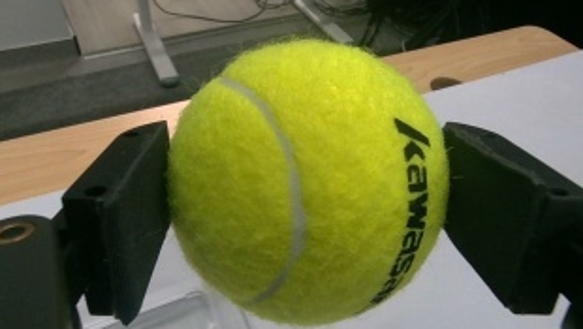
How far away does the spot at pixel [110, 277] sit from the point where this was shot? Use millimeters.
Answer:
Depth: 73 mm.
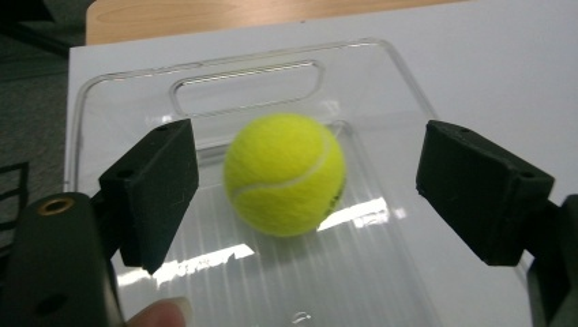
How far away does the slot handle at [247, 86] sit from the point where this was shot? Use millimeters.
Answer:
Depth: 238 mm.
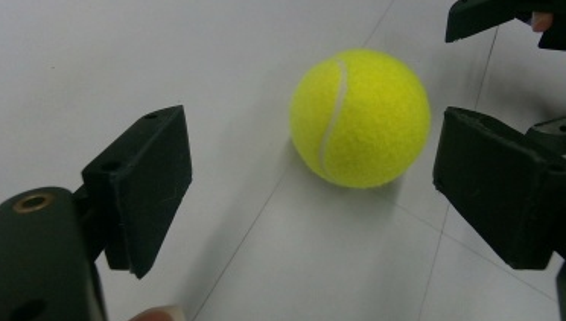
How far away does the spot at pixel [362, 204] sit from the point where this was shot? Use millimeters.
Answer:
Depth: 181 mm.
